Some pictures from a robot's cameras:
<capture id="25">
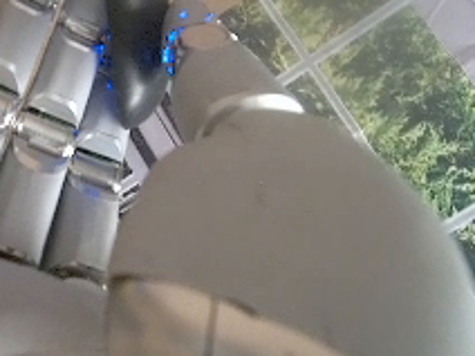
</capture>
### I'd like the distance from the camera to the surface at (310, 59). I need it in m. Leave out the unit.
0.561

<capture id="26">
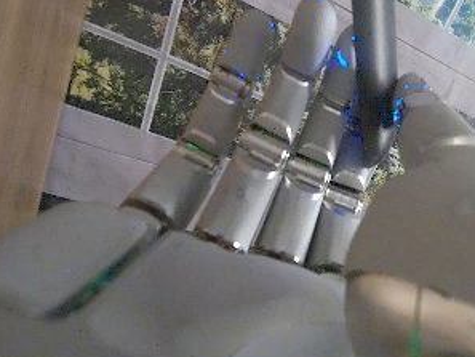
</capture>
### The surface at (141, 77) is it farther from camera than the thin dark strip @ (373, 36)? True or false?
True.

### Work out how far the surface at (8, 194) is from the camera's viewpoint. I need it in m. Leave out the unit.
0.527

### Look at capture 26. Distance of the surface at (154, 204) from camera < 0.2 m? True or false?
True.

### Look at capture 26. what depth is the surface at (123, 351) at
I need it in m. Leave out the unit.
0.060

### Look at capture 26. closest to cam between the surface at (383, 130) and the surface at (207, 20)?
surface at (383, 130)

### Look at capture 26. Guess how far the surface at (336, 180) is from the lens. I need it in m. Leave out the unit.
0.124

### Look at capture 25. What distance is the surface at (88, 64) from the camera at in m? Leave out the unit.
0.121

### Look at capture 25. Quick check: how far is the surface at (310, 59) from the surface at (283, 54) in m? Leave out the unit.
0.027

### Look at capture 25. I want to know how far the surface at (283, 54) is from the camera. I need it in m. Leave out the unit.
0.556

